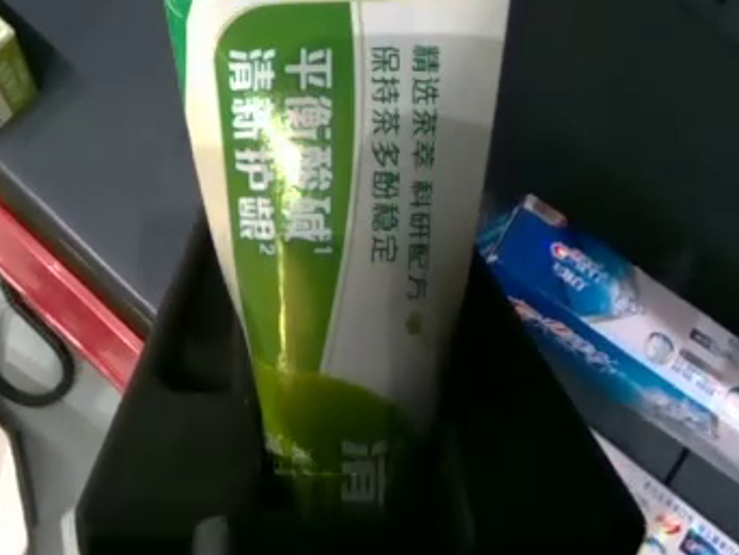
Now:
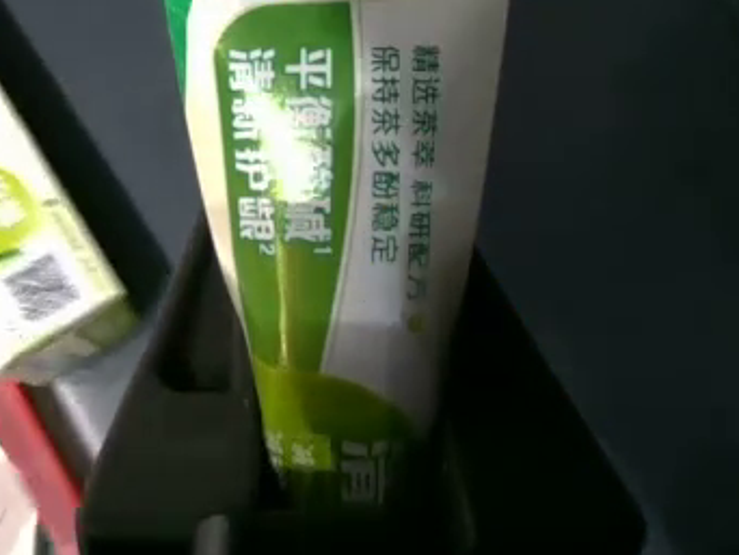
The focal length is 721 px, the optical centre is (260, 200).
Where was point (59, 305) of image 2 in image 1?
out of view
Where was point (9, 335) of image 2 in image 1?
out of view
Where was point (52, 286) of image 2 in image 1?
out of view
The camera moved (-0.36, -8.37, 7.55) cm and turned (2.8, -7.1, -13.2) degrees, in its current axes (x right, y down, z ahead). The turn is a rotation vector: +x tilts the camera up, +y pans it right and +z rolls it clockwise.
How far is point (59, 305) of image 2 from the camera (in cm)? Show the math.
In image 1: out of view, so can't triangulate
Estimated depth ≈ 17.8 cm
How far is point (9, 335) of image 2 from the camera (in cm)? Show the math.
In image 1: out of view, so can't triangulate
Estimated depth ≈ 17.5 cm
